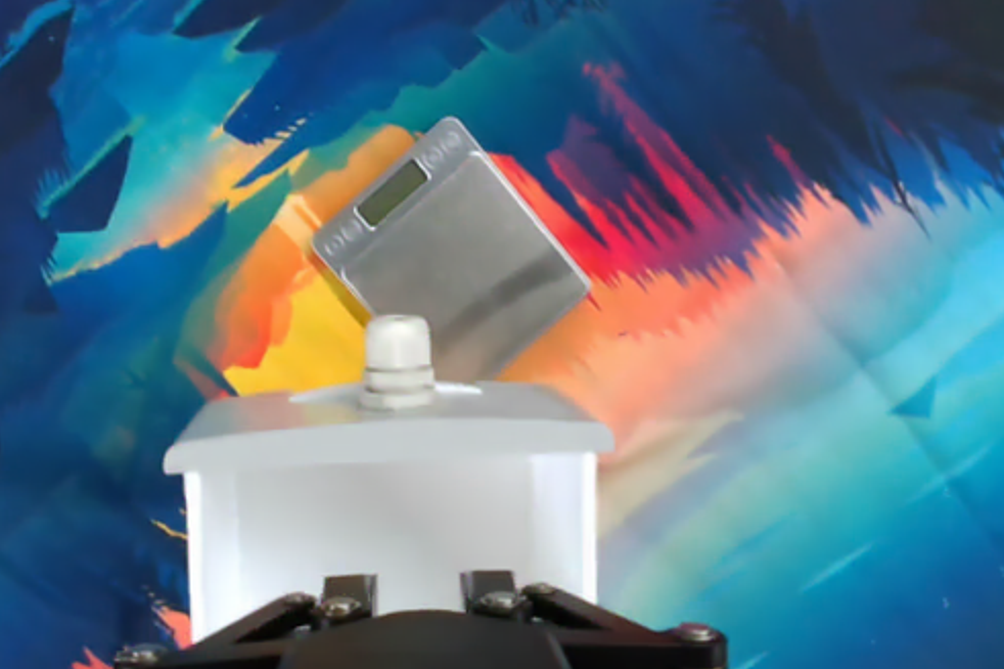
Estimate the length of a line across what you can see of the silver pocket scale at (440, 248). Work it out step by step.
True size: about 12.7 cm
Opposite edges: (380, 179), (526, 345)
Apparent size = sqrt((526 - 380)^2 + (345 - 179)^2) = 221 px
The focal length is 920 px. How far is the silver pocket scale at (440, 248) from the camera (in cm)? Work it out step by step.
Depth = focal length * true size / apparent size = 920 * 12.7 / 221 = 52.9 cm
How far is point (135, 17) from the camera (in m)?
0.499
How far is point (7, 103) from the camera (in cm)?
50.2
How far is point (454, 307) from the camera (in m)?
0.529
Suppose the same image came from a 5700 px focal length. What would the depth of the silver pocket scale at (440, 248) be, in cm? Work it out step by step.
Depth = focal length * true size / apparent size = 5700 * 12.7 / 221 = 327.6 cm
